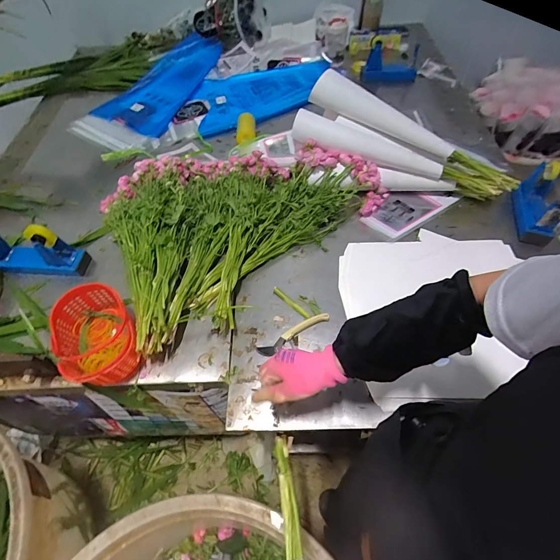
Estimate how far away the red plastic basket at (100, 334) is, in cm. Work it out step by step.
Edge pixels: (94, 282), (94, 385)
Physical size ~ 20.7 cm
Apparent size = 385 - 282 = 103 px
Focal length ~ 330 px
Distance = focal length * physical size / apparent size = 330 * 20.7 / 103 = 66.3 cm
